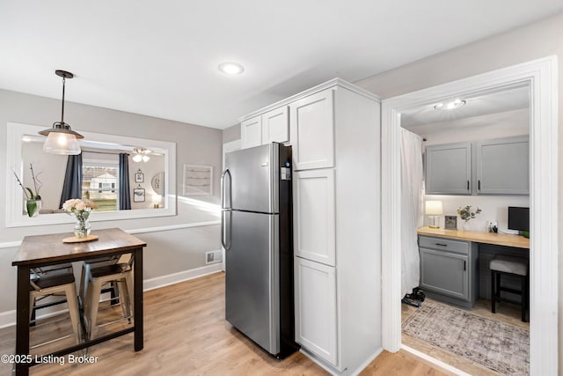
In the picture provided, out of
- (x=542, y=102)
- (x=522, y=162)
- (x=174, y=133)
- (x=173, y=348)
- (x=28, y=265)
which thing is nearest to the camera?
(x=542, y=102)

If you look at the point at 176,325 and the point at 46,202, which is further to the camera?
the point at 46,202

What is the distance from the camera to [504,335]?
7.89 ft

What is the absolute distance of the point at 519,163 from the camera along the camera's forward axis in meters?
2.87

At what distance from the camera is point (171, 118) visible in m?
3.62

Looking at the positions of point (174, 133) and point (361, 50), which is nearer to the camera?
point (361, 50)

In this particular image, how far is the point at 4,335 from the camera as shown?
236 centimetres

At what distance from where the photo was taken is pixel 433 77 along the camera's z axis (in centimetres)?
190

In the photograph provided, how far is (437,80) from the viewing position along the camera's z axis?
1875 millimetres

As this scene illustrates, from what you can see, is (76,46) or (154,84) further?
(154,84)

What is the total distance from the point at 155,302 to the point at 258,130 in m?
2.49

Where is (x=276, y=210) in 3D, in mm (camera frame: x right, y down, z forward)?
(-40, 187, 2023)

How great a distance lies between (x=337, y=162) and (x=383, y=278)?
1165 mm

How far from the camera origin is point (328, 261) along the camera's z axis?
6.03 feet

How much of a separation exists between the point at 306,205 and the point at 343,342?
103cm

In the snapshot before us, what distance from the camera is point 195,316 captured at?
2756mm

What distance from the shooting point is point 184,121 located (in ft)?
12.5

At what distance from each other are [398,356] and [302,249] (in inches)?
48.4

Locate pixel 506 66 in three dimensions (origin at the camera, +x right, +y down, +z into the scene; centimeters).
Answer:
(144, -78, 159)

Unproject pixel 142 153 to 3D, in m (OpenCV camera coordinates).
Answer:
(-2.48, -0.61, 4.41)

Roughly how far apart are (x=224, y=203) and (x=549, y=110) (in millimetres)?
2443

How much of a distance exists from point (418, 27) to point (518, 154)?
2395 mm

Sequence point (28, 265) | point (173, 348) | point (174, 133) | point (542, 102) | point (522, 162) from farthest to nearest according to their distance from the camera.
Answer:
point (174, 133)
point (522, 162)
point (173, 348)
point (28, 265)
point (542, 102)
